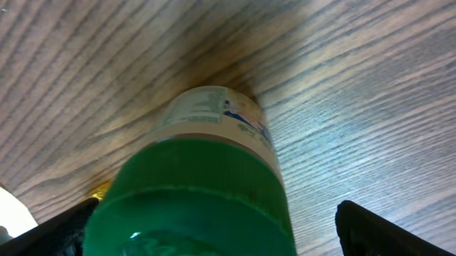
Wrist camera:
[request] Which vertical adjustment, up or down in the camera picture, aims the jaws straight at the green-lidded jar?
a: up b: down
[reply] a
